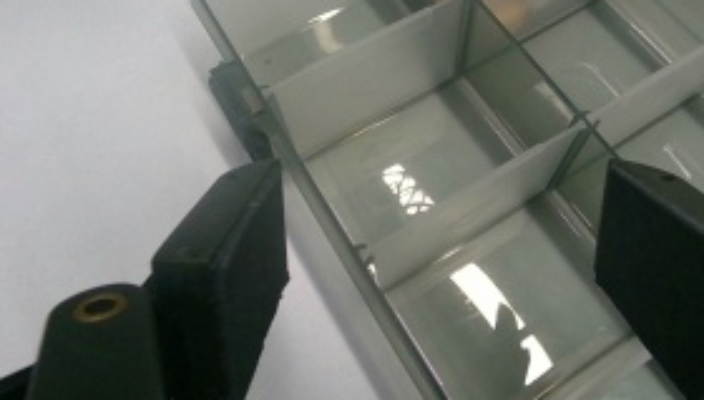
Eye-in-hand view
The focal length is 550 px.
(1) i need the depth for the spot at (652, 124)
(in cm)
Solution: I'd estimate 16.6 cm.
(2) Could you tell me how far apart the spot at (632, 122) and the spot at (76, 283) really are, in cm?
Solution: Somewhere around 17.0 cm.
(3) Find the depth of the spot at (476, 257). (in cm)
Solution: Maybe 15.7 cm.
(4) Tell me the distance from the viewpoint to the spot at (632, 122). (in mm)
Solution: 153 mm, roughly.
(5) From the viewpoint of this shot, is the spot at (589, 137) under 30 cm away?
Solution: Yes.
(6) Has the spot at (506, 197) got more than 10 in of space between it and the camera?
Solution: No.
